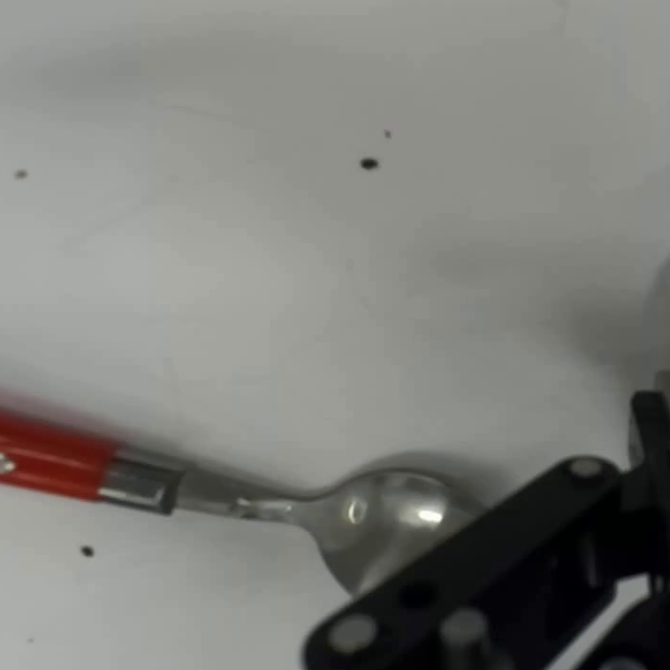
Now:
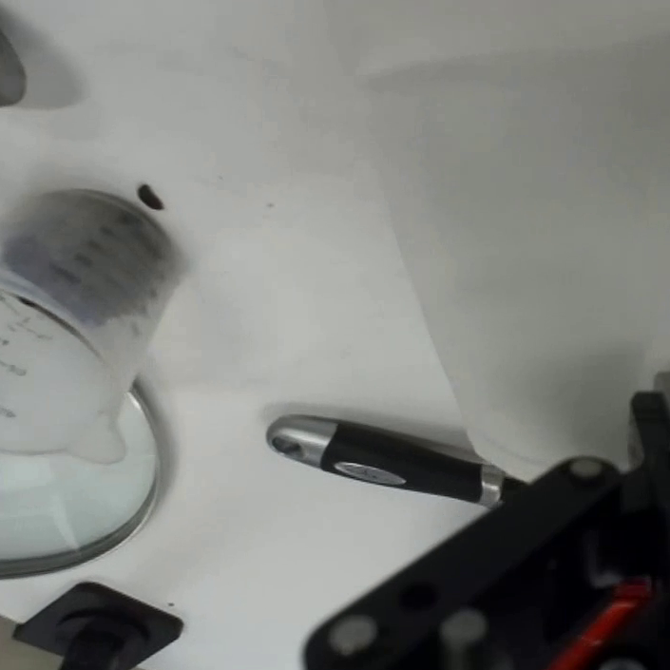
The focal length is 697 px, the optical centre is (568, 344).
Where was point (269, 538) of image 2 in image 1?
out of view
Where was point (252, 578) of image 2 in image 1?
out of view
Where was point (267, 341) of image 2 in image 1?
out of view
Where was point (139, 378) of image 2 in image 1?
out of view
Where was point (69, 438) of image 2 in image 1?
out of view
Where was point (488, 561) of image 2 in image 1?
on the gripper
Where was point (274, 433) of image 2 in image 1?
out of view
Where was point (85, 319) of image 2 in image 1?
out of view
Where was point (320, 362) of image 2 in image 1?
out of view
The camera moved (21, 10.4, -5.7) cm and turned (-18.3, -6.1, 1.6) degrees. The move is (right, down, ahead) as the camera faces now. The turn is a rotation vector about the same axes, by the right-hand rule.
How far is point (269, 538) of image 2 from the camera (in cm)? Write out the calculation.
Same point in image 1: out of view, so can't triangulate
Depth ~ 44.7 cm
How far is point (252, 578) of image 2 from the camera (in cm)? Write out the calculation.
Same point in image 1: out of view, so can't triangulate
Depth ~ 47.1 cm
